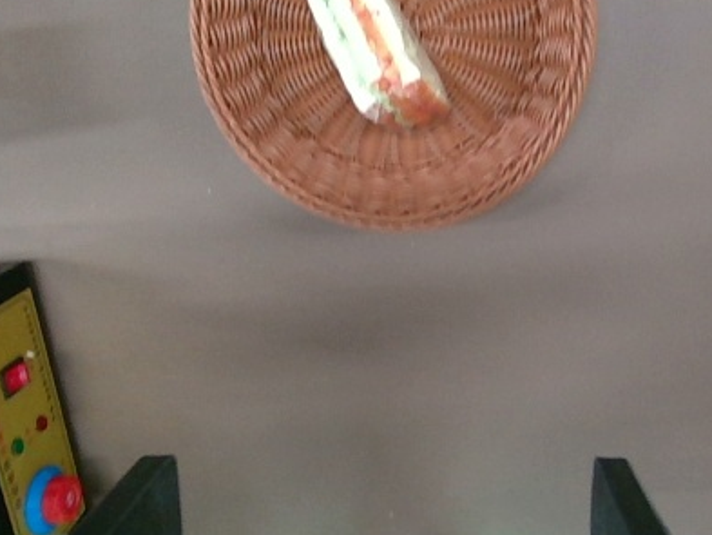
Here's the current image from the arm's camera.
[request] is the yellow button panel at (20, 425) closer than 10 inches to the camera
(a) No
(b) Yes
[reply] (a)
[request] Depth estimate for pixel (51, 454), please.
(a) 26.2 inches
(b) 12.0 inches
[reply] (a)
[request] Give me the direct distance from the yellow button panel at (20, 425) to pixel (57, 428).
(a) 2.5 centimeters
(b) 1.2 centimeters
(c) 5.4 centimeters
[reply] (c)
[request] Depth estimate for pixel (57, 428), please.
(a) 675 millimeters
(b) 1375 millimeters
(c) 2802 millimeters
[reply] (a)
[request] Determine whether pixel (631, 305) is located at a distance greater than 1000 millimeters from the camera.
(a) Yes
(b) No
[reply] (b)
